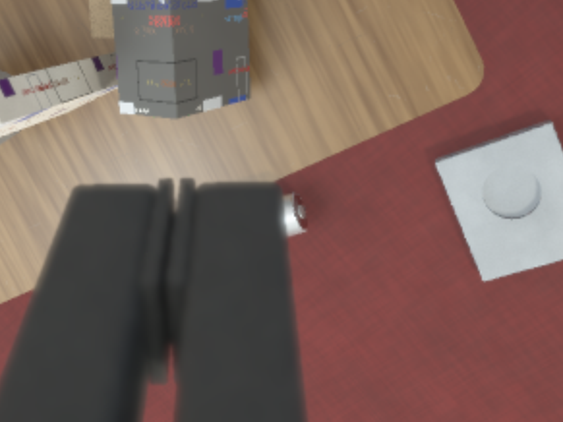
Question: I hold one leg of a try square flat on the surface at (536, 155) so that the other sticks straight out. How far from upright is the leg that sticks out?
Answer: 0°

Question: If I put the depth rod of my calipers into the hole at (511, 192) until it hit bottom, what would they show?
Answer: 0.4 centimeters

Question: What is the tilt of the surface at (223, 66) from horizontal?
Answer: 71°

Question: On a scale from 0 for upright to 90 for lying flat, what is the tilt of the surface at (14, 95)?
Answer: 0°

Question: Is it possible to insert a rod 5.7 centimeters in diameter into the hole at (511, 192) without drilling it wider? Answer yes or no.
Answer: No

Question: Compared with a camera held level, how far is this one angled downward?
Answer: 67°

